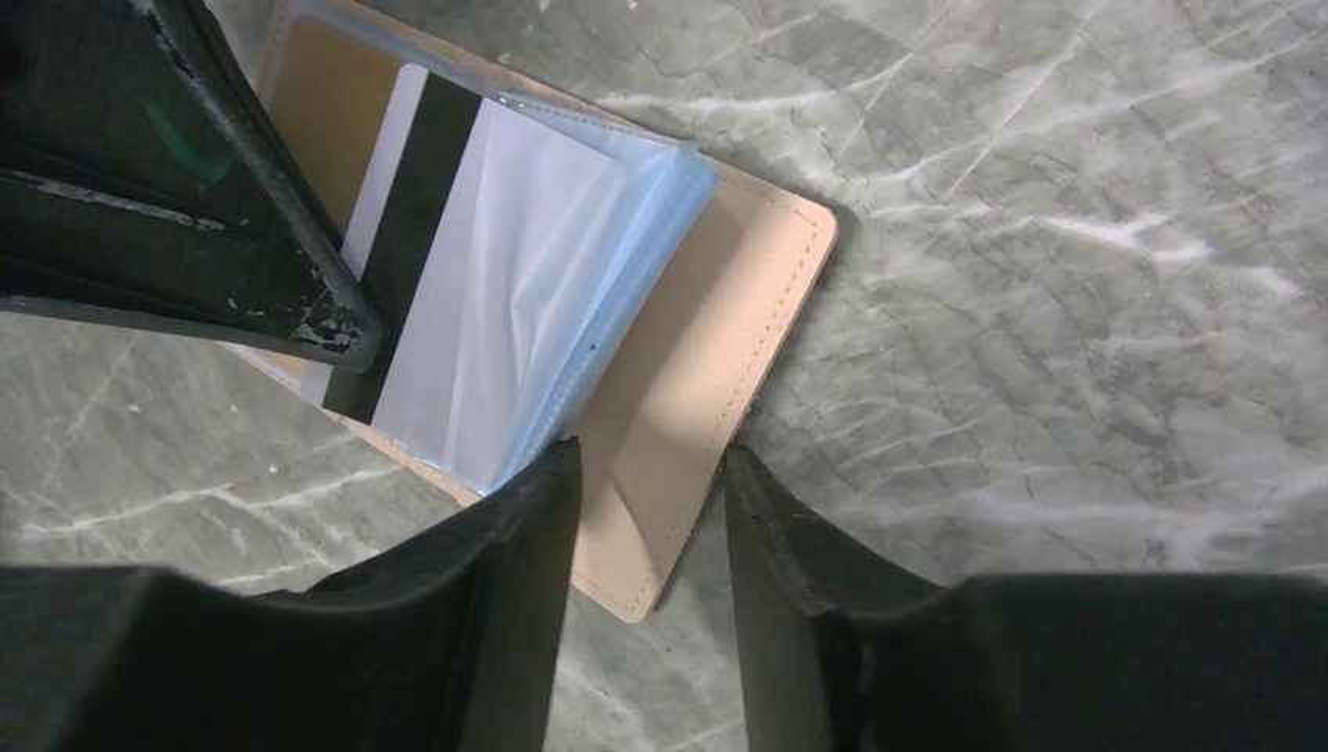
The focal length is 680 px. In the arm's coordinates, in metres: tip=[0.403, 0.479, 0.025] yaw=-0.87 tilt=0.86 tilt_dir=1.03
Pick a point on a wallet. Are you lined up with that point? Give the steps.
Wallet: at (661, 411)
Where the gripper would land if it went straight down: (660, 453)
Gap right in the image ≈ 0.001 m
Gap up in the image ≈ 0.010 m
Image right, in the arm's axes = (cos(yaw), sin(yaw)) = (cos(-0.87), sin(-0.87)) = (0.645, -0.764)
Image up, in the arm's axes = (-sin(yaw), cos(yaw)) = (0.764, 0.645)
Move = gap right × image right + gap up × image up = 0.001 × (0.645, -0.764) + 0.010 × (0.764, 0.645) = (0.008, 0.006) m
Target = tip + move = (0.403, 0.479) + (0.008, 0.006) = (0.411, 0.485) m
Length of the move = √(0.008² + 0.006²) = 0.010 m
Lined up (within 0.02 m)? 0.010 < 0.02, so yes
